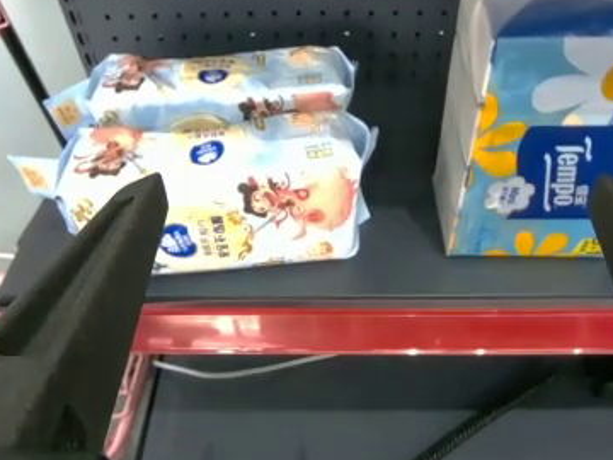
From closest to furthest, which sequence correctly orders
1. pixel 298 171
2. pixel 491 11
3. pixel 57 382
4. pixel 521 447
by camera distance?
pixel 57 382
pixel 491 11
pixel 298 171
pixel 521 447

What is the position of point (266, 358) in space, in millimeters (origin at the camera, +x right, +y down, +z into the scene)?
(-58, 192, 850)

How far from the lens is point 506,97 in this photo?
33.4 centimetres

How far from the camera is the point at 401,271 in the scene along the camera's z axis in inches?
17.72

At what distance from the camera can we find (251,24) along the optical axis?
1.896 feet

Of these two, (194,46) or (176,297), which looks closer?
(176,297)

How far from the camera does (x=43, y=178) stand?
41.7 centimetres

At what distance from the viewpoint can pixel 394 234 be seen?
1.562ft

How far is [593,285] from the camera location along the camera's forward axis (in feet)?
1.43

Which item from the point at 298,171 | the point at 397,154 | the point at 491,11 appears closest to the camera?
the point at 491,11

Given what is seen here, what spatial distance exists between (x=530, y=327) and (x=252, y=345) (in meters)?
0.22

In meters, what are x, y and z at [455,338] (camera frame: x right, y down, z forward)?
(0.117, 0.084, 0.436)

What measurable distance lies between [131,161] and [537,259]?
1.060 ft

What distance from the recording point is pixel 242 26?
22.85 inches

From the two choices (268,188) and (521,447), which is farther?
(521,447)

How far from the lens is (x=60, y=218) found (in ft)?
1.67

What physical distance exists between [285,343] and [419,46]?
1.120 ft

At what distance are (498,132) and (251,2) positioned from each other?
320mm

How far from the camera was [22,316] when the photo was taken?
3.37 inches

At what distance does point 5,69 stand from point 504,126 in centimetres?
144.1

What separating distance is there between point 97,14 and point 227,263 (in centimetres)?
32.8

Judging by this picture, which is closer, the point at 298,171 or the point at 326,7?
the point at 298,171

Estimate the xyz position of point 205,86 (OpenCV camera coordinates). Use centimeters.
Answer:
(-8.1, -11.7, 45.4)
